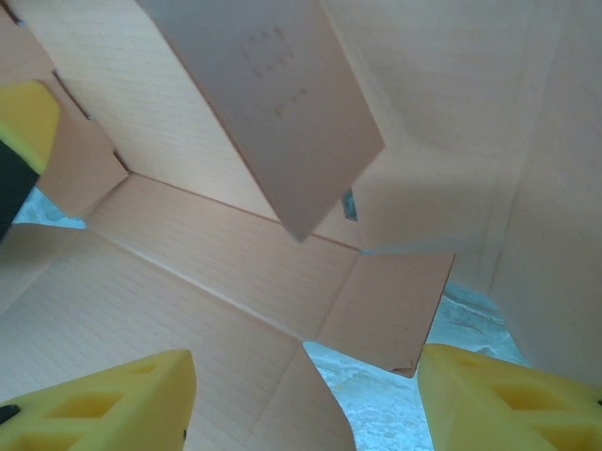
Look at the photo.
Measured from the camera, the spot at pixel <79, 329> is 0.153 m away.
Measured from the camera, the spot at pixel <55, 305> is 0.164 m away.
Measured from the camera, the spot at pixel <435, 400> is 0.084 m away.
